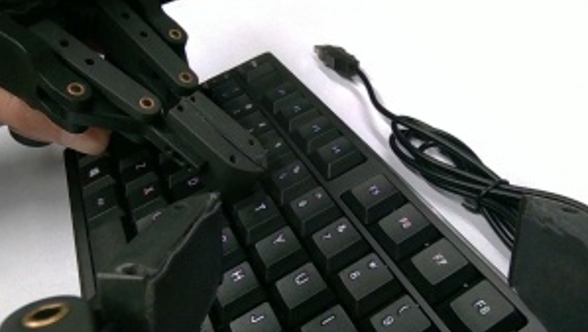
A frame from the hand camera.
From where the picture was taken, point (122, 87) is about 0.159 meters away.
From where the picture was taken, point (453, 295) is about 0.127 meters away.
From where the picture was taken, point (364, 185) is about 0.163 meters away.
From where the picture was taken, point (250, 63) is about 0.254 meters away.
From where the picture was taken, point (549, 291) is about 0.077 meters away.
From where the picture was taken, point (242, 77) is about 0.247 meters away.
